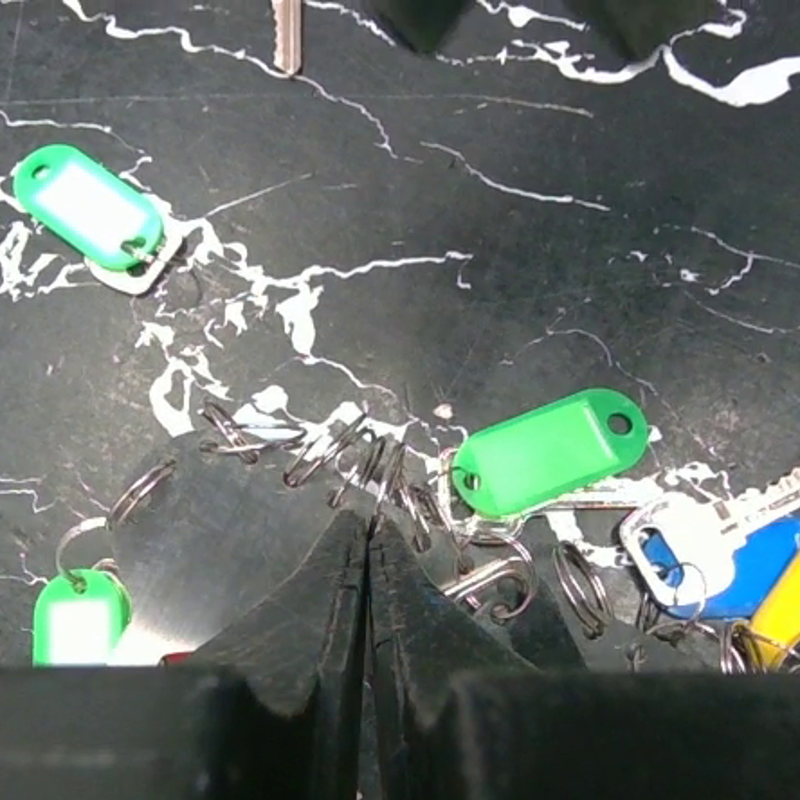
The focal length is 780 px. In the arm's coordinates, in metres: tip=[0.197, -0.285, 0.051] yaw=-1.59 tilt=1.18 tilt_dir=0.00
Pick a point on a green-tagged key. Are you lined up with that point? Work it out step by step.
Green-tagged key: pixel (575, 440)
Spot straight below the gripper: (375, 561)
Gap right in the picture ≈ 0.047 m
Gap up in the picture ≈ 0.028 m
Picture right, in the arm's axes = (cos(yaw), sin(yaw)) = (cos(-1.59), sin(-1.59)) = (-0.019, -1.000)
Picture up, in the arm's axes = (-sin(yaw), cos(yaw)) = (1.000, -0.019)
Move = gap right × picture right + gap up × picture up = 0.047 × (-0.019, -1.000) + 0.028 × (1.000, -0.019) = (0.027, -0.048) m
Target = tip + move = (0.197, -0.285) + (0.027, -0.048) = (0.224, -0.333) m
Length of the move = √(0.027² + (-0.048)²) = 0.055 m
Lined up (within 0.02 m)? 0.055 ≥ 0.02, so no
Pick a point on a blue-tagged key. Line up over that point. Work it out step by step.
Blue-tagged key: pixel (761, 559)
Spot straight below the gripper: (375, 561)
Gap right in the picture ≈ 0.089 m
Gap up in the picture ≈ 0.000 m
Picture right, in the arm's axes = (cos(yaw), sin(yaw)) = (cos(-1.59), sin(-1.59)) = (-0.019, -1.000)
Picture up, in the arm's axes = (-sin(yaw), cos(yaw)) = (1.000, -0.019)
Move = gap right × picture right + gap up × picture up = 0.089 × (-0.019, -1.000) + 0.000 × (1.000, -0.019) = (-0.002, -0.089) m
Target = tip + move = (0.197, -0.285) + (-0.002, -0.089) = (0.195, -0.374) m
Length of the move = √((-0.002)² + (-0.089)²) = 0.089 m
Lined up before the move (within 0.02 m)? 0.089 ≥ 0.02, so no
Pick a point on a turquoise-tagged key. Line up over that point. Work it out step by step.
Turquoise-tagged key: pixel (76, 197)
Spot straight below the gripper: (375, 561)
Gap right in the picture ≈ -0.082 m
Gap up in the picture ≈ 0.098 m
Picture right, in the arm's axes = (cos(yaw), sin(yaw)) = (cos(-1.59), sin(-1.59)) = (-0.019, -1.000)
Picture up, in the arm's axes = (-sin(yaw), cos(yaw)) = (1.000, -0.019)
Move = gap right × picture right + gap up × picture up = -0.082 × (-0.019, -1.000) + 0.098 × (1.000, -0.019) = (0.100, 0.080) m
Target = tip + move = (0.197, -0.285) + (0.100, 0.080) = (0.297, -0.205) m
Length of the move = √(0.100² + 0.080²) = 0.128 m
Lined up before the move (within 0.02 m)? 0.128 ≥ 0.02, so no
